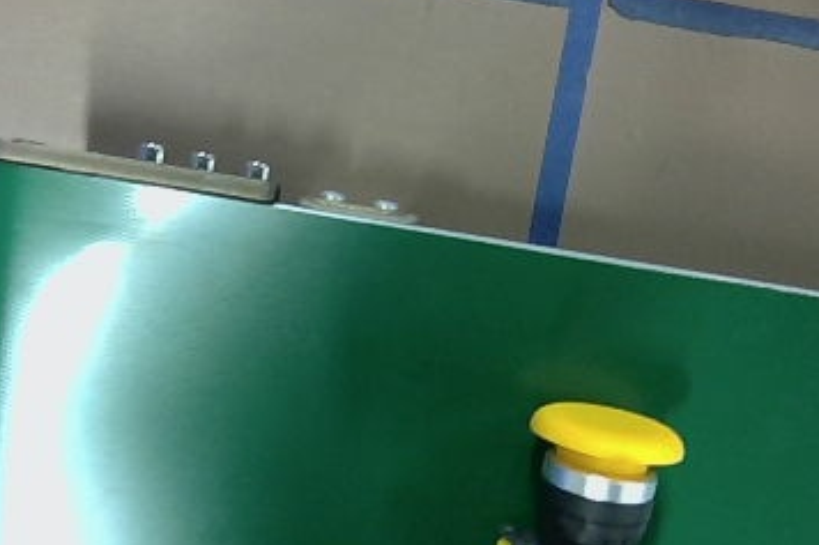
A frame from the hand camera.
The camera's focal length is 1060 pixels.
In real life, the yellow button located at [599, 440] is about 4 cm long.
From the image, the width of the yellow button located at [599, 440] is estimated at 2 cm.
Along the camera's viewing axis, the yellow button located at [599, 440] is 28 cm out.
